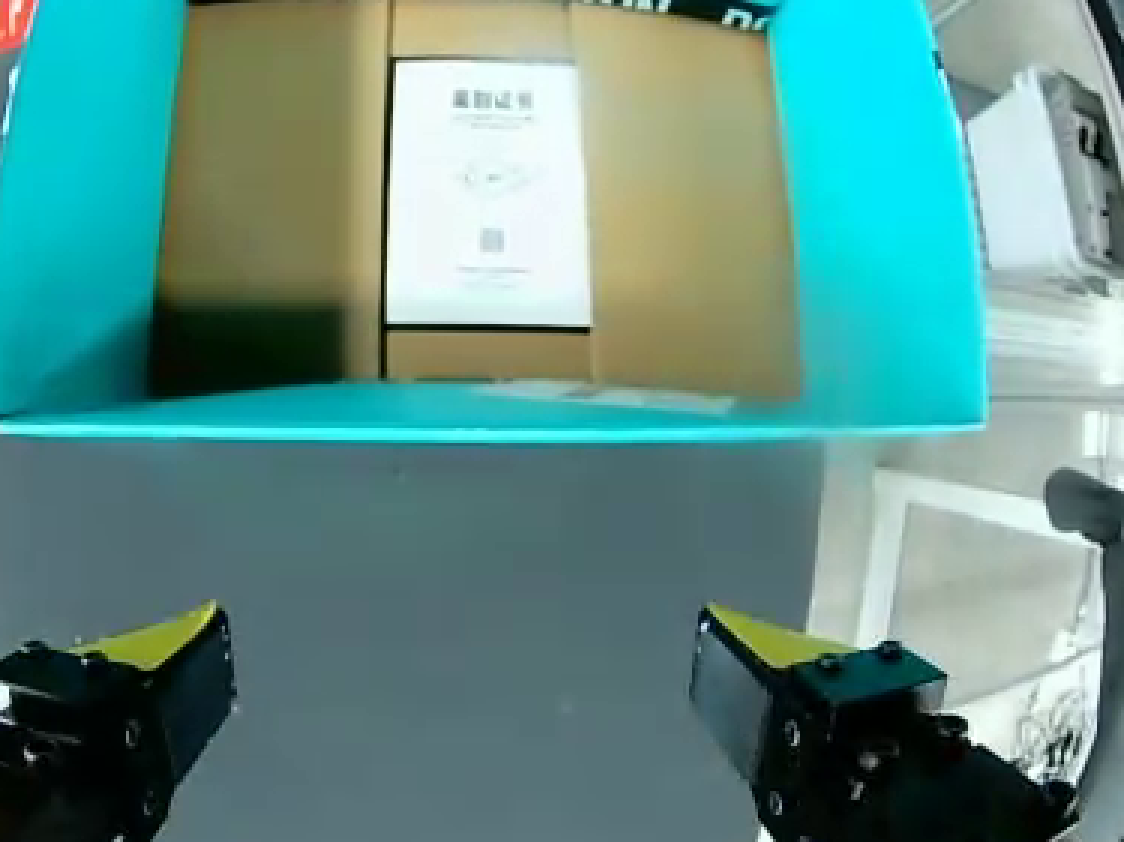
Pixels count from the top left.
[request] Let's figure out how wide the white sheet at (490,196) is. Reply in plain English.
[reply] Probably around 11.3 centimetres.
